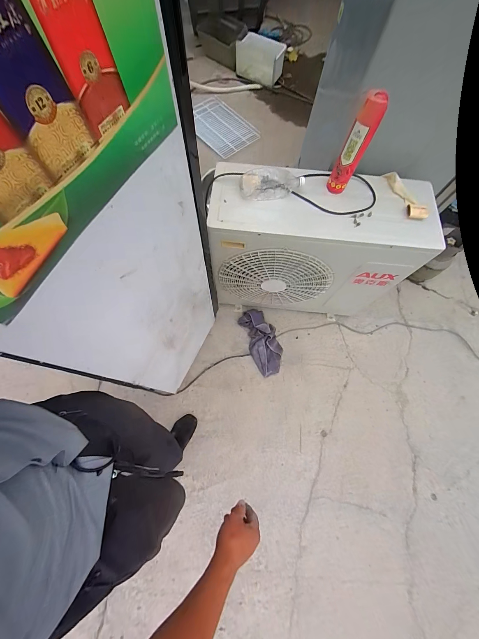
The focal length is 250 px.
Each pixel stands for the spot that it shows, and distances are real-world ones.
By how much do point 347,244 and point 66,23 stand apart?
815 mm

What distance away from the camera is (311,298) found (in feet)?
4.09

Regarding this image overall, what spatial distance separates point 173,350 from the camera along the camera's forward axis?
0.93 m

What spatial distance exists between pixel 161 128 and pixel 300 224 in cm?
53.8

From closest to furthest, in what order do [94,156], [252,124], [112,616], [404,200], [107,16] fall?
[94,156], [107,16], [404,200], [112,616], [252,124]

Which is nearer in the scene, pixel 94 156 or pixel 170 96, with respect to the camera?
pixel 94 156

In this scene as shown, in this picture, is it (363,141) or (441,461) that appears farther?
(441,461)

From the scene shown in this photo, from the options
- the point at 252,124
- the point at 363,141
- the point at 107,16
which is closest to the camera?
the point at 107,16

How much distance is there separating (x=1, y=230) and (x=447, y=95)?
1.27m

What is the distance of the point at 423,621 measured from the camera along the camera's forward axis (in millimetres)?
1074

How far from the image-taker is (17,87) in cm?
21.0

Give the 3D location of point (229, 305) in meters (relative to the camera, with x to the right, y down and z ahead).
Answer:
(-0.061, -0.084, 1.443)

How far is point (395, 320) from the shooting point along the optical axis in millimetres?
1513

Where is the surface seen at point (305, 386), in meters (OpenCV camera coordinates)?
(0.352, 0.355, 1.340)

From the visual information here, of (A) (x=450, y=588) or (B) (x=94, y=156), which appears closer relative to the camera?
(B) (x=94, y=156)

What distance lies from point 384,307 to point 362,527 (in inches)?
44.45

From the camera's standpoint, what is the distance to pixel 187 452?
1220 mm

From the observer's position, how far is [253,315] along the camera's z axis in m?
1.41

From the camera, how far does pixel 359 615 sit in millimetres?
1072

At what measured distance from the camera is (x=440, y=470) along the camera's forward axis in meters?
1.25

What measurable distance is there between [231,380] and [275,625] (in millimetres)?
993

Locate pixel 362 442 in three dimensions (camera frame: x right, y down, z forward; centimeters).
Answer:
(62.2, 61.8, 127.9)
